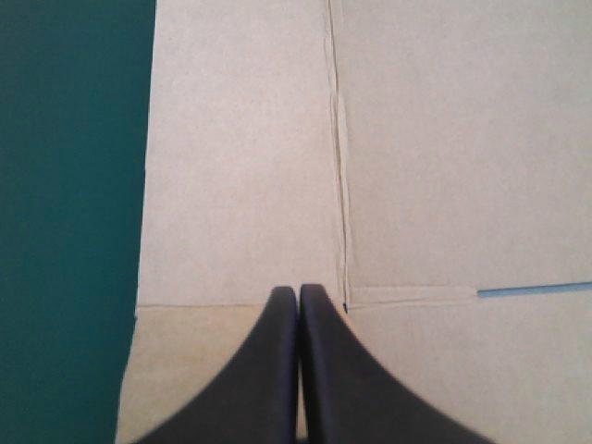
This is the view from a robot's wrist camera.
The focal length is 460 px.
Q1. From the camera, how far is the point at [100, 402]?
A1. 23.7 cm

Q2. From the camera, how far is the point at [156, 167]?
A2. 27.6 cm

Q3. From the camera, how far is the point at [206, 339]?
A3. 23.0 cm

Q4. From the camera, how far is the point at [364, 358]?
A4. 8.1 cm

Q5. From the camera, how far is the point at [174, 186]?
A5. 26.8 cm

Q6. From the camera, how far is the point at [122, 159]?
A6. 29.4 cm

